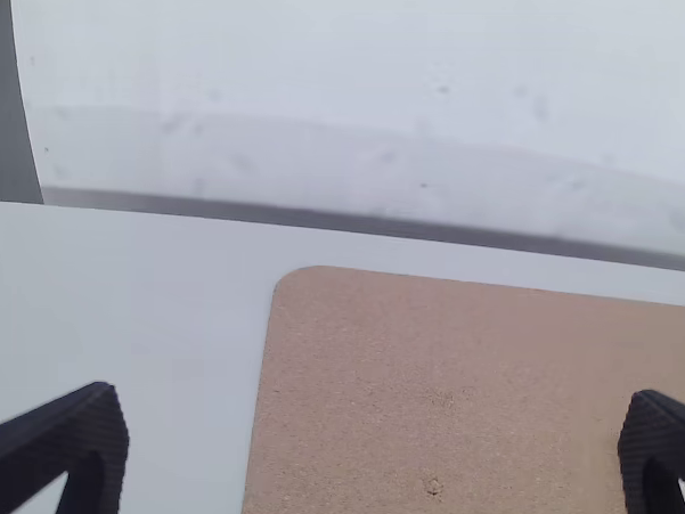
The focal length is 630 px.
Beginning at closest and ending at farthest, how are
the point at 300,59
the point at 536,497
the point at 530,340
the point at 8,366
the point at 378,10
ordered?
the point at 536,497, the point at 8,366, the point at 530,340, the point at 378,10, the point at 300,59

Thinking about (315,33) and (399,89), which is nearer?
(315,33)

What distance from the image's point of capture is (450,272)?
1.705ft

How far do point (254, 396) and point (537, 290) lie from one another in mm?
255

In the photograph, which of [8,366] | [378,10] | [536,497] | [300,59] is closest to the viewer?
[536,497]

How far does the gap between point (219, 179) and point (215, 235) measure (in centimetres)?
24.6

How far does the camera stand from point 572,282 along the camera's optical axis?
20.78 inches

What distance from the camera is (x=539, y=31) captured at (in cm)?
59.5

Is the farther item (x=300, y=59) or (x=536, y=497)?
(x=300, y=59)

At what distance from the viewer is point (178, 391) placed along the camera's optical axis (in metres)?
0.415

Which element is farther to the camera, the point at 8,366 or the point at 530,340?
the point at 530,340

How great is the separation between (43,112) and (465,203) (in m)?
0.552

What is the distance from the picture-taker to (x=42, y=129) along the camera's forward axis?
704mm

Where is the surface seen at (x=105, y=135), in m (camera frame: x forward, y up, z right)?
(0.712, 0.152, -0.295)

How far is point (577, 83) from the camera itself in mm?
635

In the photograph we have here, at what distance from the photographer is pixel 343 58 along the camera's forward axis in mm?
636

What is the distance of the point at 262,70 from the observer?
64.9cm

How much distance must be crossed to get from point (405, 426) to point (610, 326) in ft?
0.690

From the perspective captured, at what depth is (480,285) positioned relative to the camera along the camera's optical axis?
51.3 centimetres

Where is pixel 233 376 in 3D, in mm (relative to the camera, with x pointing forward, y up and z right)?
(429, -83, -77)

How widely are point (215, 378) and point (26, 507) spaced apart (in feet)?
0.573

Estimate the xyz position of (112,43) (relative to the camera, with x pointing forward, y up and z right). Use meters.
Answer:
(0.623, 0.241, -0.263)

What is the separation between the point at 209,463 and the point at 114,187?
0.495 m
